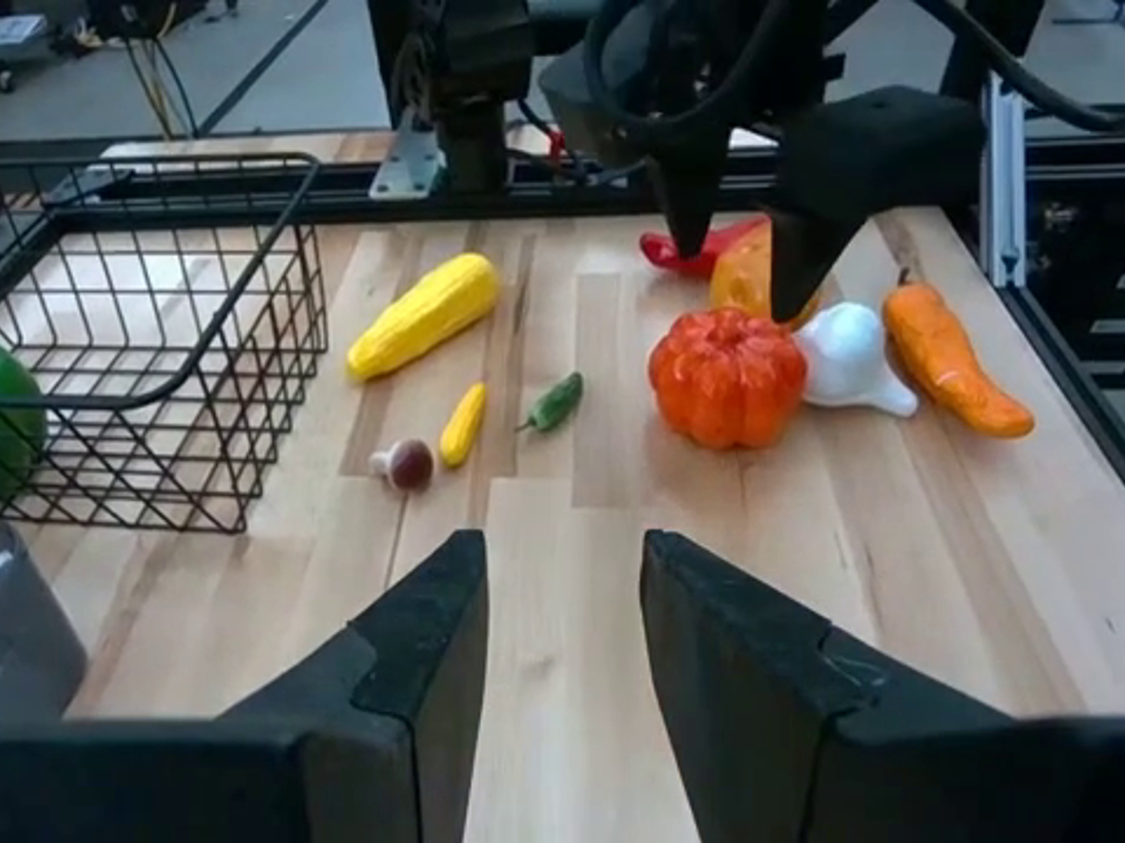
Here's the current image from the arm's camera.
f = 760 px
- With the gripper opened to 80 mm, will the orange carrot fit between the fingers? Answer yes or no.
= yes
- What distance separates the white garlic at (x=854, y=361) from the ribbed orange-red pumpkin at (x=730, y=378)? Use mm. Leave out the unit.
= 76
